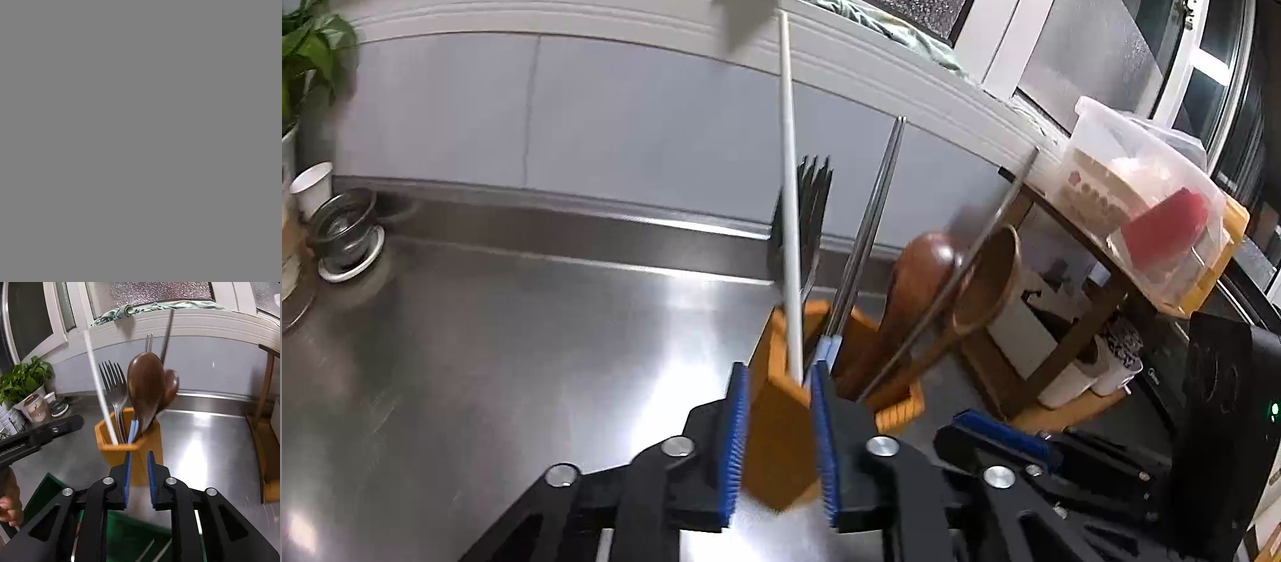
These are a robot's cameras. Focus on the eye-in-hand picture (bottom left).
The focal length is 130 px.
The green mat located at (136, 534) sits 13.0 centimetres from the camera.
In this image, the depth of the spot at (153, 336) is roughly 25.4 centimetres.
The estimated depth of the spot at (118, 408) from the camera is 19.2 centimetres.
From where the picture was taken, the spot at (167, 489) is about 6.7 centimetres away.
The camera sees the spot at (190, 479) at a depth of 19.3 centimetres.
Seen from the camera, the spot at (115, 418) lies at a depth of 19.6 centimetres.
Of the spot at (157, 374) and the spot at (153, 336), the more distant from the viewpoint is the spot at (153, 336).
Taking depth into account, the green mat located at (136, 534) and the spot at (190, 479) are 12.2 centimetres apart.
